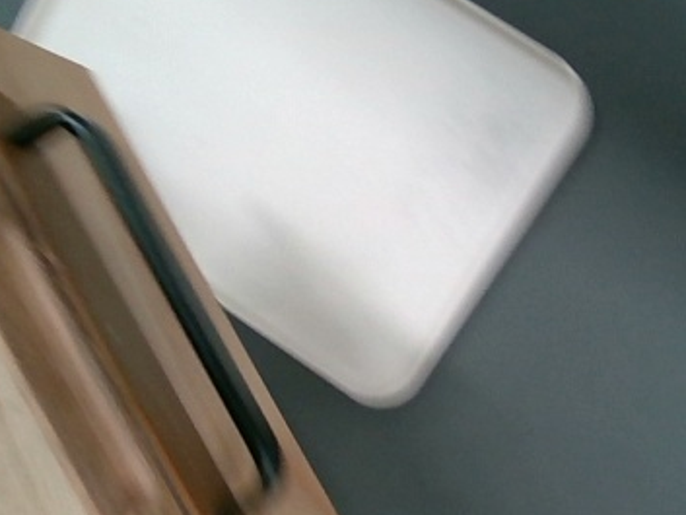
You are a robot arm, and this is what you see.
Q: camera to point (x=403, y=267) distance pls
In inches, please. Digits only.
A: 20.9
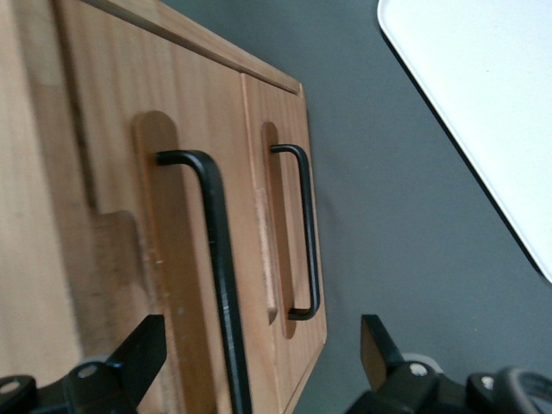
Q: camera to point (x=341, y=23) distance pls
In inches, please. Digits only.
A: 15.3
